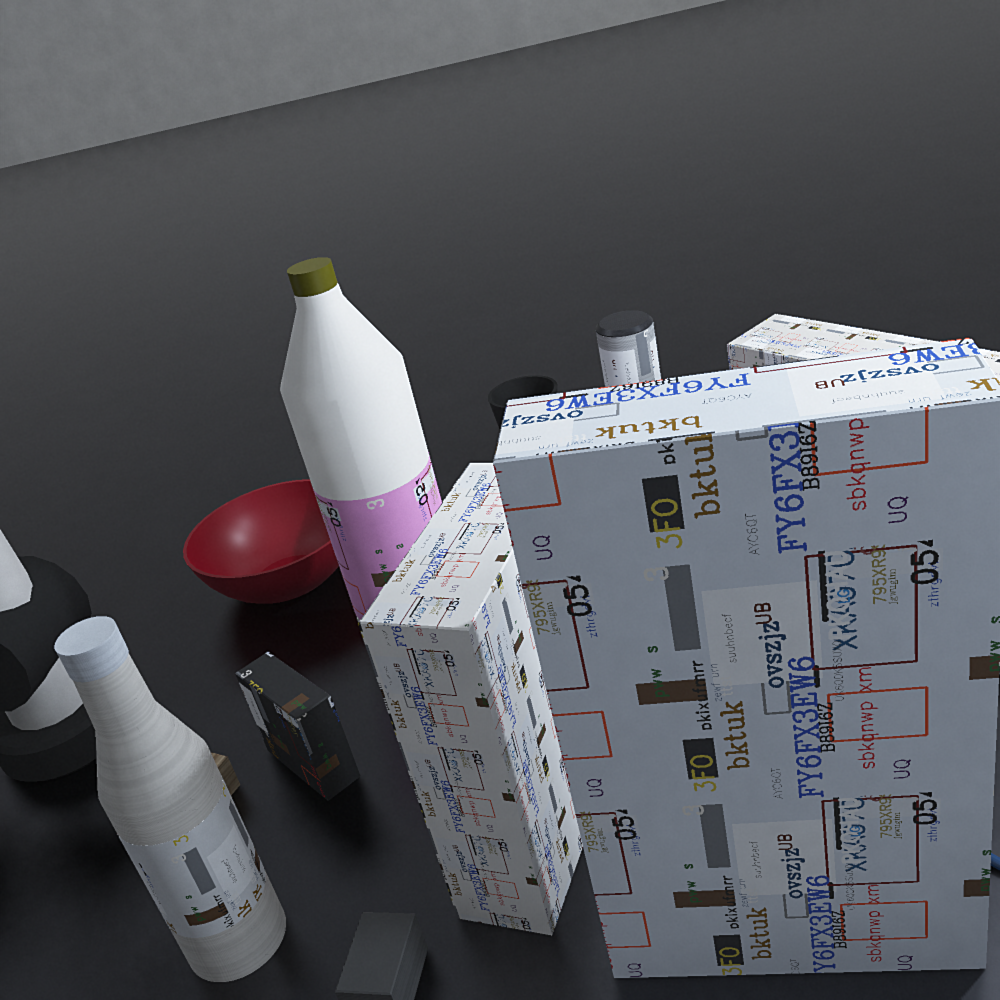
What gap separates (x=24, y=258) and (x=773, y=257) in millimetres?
1665

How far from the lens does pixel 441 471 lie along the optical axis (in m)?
1.089

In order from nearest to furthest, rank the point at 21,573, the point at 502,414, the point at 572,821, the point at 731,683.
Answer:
the point at 731,683, the point at 572,821, the point at 21,573, the point at 502,414

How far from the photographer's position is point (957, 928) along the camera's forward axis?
51.5 cm

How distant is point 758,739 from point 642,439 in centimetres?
15.6

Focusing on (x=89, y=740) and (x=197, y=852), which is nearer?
(x=197, y=852)

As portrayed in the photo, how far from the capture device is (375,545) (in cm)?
76.5

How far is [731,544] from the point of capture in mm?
414

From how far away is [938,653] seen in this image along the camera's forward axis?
430 mm

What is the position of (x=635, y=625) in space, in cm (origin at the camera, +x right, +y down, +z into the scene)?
(5.6, 5.2, 43.9)

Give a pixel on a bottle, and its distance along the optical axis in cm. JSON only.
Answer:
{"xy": [173, 812], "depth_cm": 54.9}

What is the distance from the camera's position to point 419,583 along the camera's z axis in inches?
20.68

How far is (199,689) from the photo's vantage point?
33.69 inches

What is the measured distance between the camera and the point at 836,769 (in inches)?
18.47

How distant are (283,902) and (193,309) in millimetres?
1275

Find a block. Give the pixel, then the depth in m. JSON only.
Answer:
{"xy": [383, 958], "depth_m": 0.566}

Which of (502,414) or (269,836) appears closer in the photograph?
(269,836)

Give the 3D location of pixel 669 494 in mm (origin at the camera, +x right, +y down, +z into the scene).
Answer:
(64, -2, 405)

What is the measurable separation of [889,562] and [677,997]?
27.6 cm
